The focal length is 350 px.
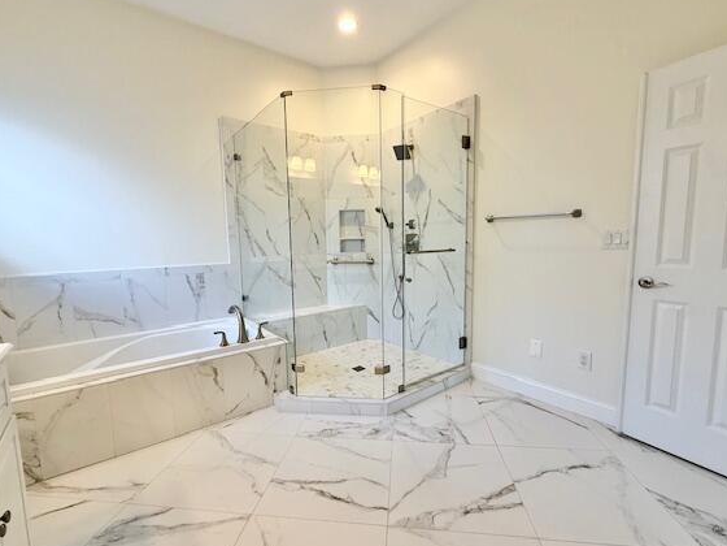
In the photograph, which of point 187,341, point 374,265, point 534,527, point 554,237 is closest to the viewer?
point 534,527

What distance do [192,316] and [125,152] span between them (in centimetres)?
129

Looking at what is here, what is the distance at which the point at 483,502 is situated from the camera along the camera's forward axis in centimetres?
146

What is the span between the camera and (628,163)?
72.3 inches

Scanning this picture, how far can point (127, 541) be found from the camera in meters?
1.32

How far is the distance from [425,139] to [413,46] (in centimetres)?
86

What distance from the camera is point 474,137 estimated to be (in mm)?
2590

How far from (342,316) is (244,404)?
1288mm

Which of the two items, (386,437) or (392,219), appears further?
(392,219)

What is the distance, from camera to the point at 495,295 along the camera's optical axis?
2567 millimetres

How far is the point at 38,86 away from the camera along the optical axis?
2224mm

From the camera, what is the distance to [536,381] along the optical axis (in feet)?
7.69

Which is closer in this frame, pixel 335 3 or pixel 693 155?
pixel 693 155

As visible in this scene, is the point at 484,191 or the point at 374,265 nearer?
the point at 484,191

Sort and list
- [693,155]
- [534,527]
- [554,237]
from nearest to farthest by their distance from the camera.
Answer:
[534,527]
[693,155]
[554,237]

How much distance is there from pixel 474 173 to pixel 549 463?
1.91 meters

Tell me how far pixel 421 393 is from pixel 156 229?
2.29 m

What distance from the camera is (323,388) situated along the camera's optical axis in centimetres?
245

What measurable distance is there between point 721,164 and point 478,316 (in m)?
1.59

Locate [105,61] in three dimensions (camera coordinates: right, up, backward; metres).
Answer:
(-1.75, 1.43, -2.43)

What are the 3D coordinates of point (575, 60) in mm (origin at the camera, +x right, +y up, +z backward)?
(1213, 1212, -2007)

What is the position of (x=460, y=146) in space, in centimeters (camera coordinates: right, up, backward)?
(74, 96, -268)

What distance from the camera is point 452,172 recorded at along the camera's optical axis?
2.77 meters
